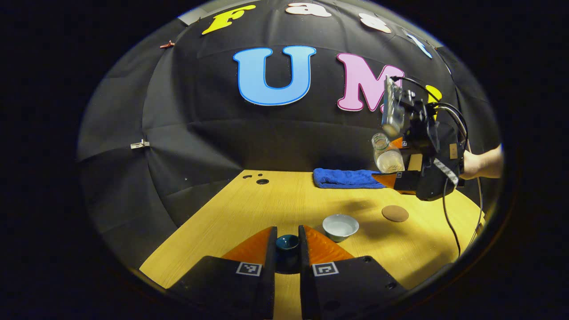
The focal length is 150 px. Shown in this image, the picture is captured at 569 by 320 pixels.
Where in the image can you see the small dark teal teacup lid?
[286,243]

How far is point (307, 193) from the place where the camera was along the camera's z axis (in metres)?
0.509

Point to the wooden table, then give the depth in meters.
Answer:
(284, 200), 0.465 meters

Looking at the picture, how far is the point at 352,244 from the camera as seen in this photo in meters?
0.242

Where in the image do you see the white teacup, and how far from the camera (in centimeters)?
(340, 226), 27.9 centimeters

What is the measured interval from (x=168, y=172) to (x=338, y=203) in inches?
29.32

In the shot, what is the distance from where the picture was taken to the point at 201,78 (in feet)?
1.480

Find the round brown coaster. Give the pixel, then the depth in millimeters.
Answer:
[395,213], 313 millimeters

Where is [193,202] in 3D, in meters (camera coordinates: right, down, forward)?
(-0.451, 0.220, 0.582)

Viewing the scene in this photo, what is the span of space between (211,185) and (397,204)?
81.8 cm

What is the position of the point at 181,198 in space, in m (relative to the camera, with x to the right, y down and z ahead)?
(-0.507, 0.193, 0.549)

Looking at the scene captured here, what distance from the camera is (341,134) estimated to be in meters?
0.567

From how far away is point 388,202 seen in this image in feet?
1.252

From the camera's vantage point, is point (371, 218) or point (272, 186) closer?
point (371, 218)

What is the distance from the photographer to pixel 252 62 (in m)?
0.418

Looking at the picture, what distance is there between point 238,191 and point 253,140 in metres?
0.262

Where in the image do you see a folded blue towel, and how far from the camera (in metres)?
(349,178), 0.578 metres

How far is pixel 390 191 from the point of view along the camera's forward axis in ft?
1.506

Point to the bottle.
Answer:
[386,154]

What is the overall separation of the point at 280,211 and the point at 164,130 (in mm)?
657

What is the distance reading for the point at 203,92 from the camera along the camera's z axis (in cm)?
49.0

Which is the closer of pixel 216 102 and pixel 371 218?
pixel 371 218
